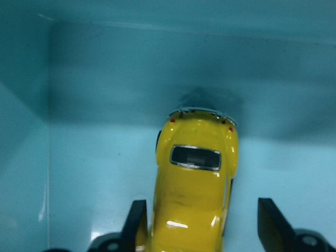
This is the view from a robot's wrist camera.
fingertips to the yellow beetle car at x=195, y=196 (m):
0.022
